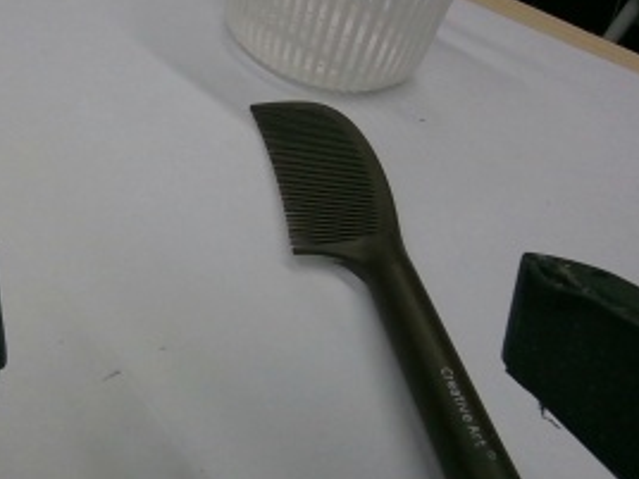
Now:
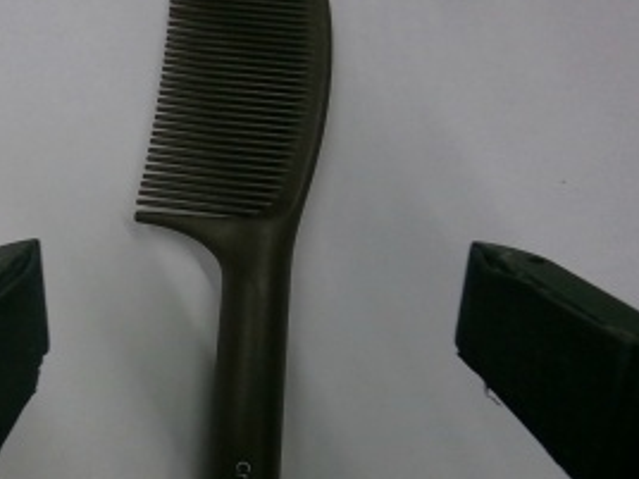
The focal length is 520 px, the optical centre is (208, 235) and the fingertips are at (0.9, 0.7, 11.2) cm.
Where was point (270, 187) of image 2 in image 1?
[371, 216]
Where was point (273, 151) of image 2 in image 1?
[363, 199]
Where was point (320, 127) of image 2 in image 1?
[387, 187]
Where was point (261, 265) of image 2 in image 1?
[389, 257]
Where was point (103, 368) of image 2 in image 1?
[300, 358]
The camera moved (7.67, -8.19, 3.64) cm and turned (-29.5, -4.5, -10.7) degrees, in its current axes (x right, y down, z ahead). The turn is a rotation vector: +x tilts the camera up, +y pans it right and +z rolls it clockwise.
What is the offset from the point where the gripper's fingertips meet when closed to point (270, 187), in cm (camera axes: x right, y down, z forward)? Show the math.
Same point in image 1: (371, 216)
Lens distortion: small
With the camera's turn undone = (371, 216) rotated by (29.5, 4.5, 10.7) degrees = (477, -44)
Shift in y = -44 − 187 = -231 px
Pixels from centre = -44 − 235 = -279 px
Depth = (focal length × move down − pixels from centre × move ahead) ÷ shift = (520 × (-8.19) − (-279) × 3.64) ÷ (-231) = (-4258.8 − (-1015.56)) ÷ (-231) = -3243.24 ÷ (-231) = 14.0 cm
Right of the camera = (x − centre x) × depth ÷ focal length = (270 − 208) × 14.0 ÷ 520 = 1.7 cm
Down from the camera = (y − centre y) × depth ÷ focal length = (187 − 235) × 14.0 ÷ 520 = -1.3 cm
Offset = (right, down, depth) − fingertips = (1.7, -1.3, 14.0) − (0.9, 0.7, 11.2) = (0.8, -2.0, 2.8) cm
Between the fingers? no
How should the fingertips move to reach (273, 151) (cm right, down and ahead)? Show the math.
Same point in image 1: (363, 199)
Lens distortion: small
With the camera's turn undone = (363, 199) rotated by (29.5, 4.5, 10.7) degrees = (475, -69)
Shift in y = -69 − 151 = -220 px
Pixels from centre = -69 − 235 = -304 px
Depth = (focal length × move down − pixels from centre × move ahead) ÷ shift = (520 × (-8.19) − (-304) × 3.64) ÷ (-220) = (-4258.8 − (-1106.56)) ÷ (-220) = -3152.24 ÷ (-220) = 14.3 cm
Right of the camera = (x − centre x) × depth ÷ focal length = (273 − 208) × 14.3 ÷ 520 = 1.8 cm
Down from the camera = (y − centre y) × depth ÷ focal length = (151 − 235) × 14.3 ÷ 520 = -2.3 cm
Offset = (right, down, depth) − fingertips = (1.8, -2.3, 14.3) − (0.9, 0.7, 11.2) = (0.9, -3.0, 3.1) cm
Between the fingers? no
